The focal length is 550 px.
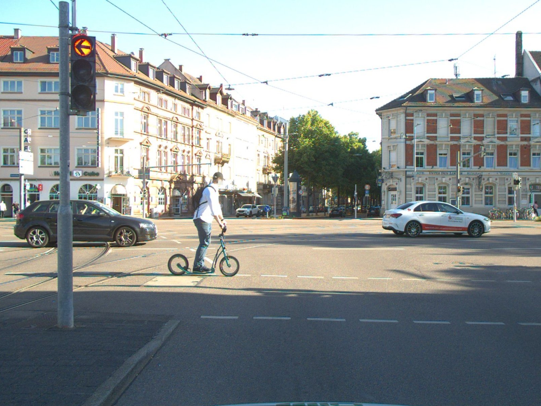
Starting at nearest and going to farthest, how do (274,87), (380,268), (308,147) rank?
(380,268), (274,87), (308,147)

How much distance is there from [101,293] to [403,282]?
17.6ft

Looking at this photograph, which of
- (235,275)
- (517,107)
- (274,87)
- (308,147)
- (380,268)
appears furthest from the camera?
(308,147)

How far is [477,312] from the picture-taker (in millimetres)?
7543

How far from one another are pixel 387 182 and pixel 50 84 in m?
37.1

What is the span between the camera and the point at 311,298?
8.31m

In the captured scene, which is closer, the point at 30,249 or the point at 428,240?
the point at 30,249

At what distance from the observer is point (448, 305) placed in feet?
26.4

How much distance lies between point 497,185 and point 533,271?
48930 mm

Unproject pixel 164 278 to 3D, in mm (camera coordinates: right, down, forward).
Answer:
(-1958, 1334, 10142)

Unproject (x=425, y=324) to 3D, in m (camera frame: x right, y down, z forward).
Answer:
(1.95, 1.46, 6.82)

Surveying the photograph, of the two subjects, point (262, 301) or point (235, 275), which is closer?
point (262, 301)

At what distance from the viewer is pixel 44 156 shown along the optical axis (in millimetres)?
58348

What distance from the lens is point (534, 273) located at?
11.6 m

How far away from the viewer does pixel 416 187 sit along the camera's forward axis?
2283 inches

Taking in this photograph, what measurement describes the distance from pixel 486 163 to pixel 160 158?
37.2 m

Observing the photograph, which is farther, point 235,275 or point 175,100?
point 175,100

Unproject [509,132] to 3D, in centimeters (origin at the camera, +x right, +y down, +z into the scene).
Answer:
(2549, -719, 5738)

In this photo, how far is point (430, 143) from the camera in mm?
57315

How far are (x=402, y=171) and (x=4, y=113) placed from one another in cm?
4221

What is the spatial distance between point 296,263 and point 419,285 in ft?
12.1

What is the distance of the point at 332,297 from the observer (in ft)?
28.0

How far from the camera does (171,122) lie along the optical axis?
68.2m
